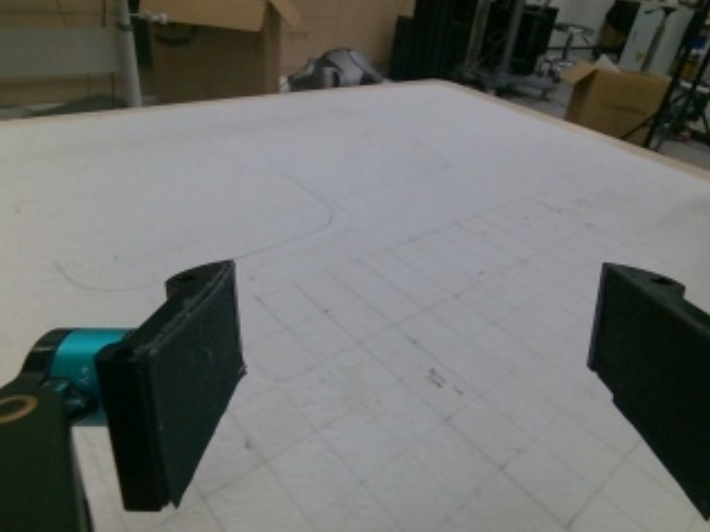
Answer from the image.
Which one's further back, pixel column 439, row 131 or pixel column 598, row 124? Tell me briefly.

Pixel column 598, row 124, it's more distant.

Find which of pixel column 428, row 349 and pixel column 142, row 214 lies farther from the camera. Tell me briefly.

That would be pixel column 142, row 214.

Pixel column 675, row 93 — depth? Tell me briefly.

250.5 cm from the camera.

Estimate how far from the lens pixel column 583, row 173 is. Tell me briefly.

That's 39.4 cm.

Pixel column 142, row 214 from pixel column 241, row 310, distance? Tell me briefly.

Close to 10.2 cm.

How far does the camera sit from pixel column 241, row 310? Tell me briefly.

20.7 cm, roughly.

